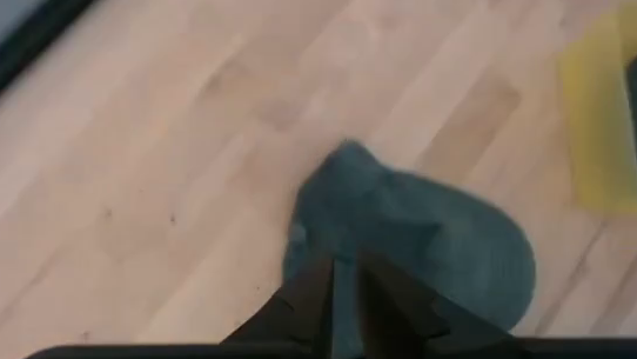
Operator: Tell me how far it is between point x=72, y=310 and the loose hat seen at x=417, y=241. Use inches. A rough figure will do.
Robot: 11 inches
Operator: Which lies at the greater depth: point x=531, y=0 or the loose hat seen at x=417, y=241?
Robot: point x=531, y=0
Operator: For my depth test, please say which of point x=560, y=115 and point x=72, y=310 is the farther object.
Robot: point x=560, y=115
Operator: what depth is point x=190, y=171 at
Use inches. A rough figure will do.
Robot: 12 inches
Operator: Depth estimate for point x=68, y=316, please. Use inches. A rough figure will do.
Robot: 11 inches
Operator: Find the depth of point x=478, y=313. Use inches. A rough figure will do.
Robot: 12 inches
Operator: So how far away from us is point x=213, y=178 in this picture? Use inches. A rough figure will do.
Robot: 12 inches
